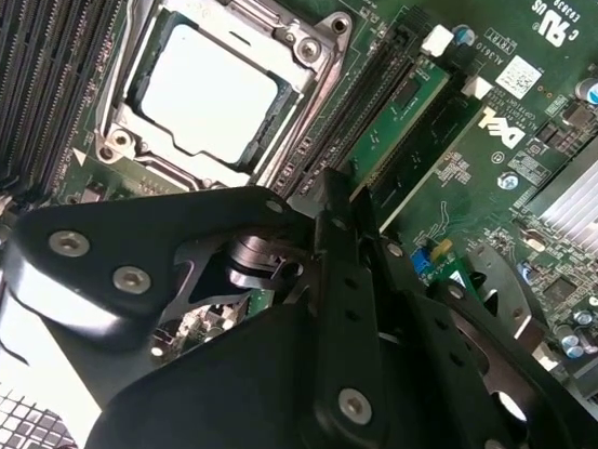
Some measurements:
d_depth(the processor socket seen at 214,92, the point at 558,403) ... 70 millimeters.
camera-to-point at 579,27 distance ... 148 millimeters.
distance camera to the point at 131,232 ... 85 millimeters.
